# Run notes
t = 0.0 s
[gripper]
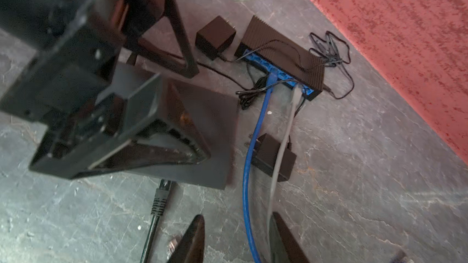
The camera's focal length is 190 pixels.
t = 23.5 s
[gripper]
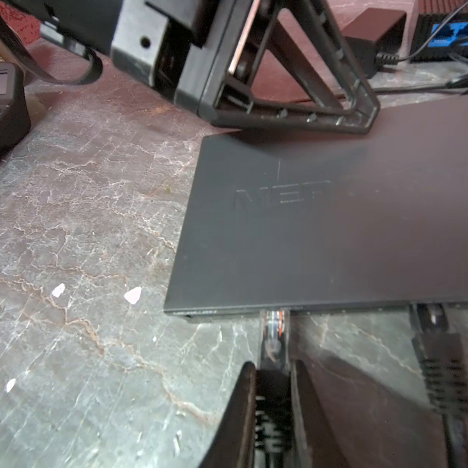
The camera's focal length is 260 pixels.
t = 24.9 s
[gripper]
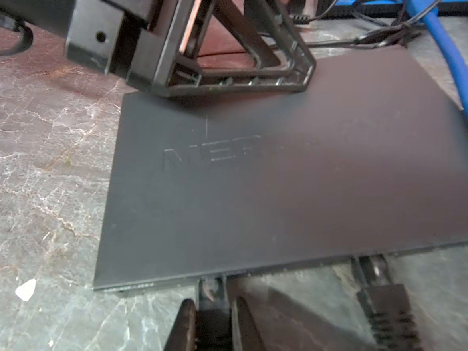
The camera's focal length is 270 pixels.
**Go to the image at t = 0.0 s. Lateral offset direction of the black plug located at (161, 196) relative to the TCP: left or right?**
Left, no doubt.

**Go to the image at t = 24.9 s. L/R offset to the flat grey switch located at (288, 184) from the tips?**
Roughly 3.4 centimetres right for the flat grey switch located at (288, 184).

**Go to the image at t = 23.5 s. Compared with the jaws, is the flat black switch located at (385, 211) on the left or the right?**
Right!

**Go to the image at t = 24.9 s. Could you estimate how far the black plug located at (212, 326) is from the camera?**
8.6 centimetres, roughly.

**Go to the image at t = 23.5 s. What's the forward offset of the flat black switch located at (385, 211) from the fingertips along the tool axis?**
About 4.1 centimetres along the axis.

